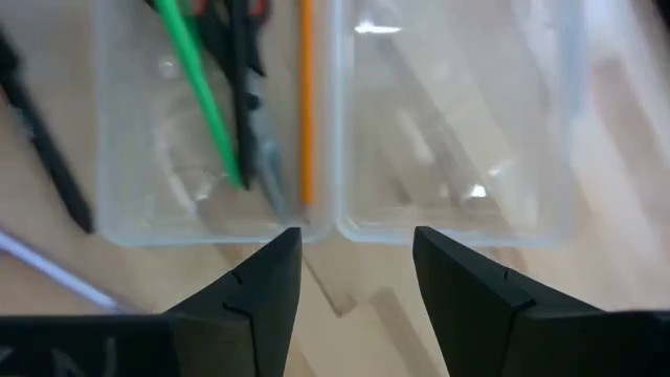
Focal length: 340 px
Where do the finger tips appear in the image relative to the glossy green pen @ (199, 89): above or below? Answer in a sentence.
The finger tips appear below the glossy green pen @ (199, 89) in the image.
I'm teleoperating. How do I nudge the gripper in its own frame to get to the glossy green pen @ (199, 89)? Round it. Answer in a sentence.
In the tool frame, the glossy green pen @ (199, 89) is offset from the fingertips by 9 centimeters to the left, 4 centimeters up and 11 centimeters forward.
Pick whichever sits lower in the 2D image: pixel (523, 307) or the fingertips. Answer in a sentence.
In the 2D image, pixel (523, 307) appears lower than the fingertips.
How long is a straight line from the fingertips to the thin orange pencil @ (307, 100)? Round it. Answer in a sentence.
The Euclidean distance from the gripper fingertips to the thin orange pencil @ (307, 100) is 14 centimeters.
